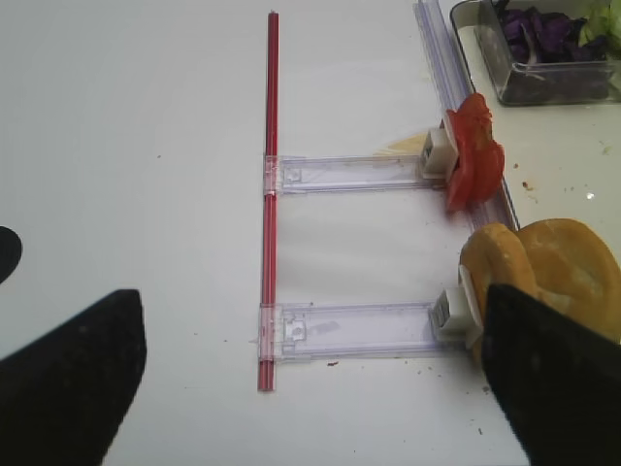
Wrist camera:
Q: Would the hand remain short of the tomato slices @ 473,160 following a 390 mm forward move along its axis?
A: No.
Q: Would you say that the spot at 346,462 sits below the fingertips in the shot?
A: Yes.
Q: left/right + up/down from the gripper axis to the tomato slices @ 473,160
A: The gripper should go 12.2 cm to the right and 2.5 cm down.
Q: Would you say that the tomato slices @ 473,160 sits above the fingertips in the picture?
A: Yes.
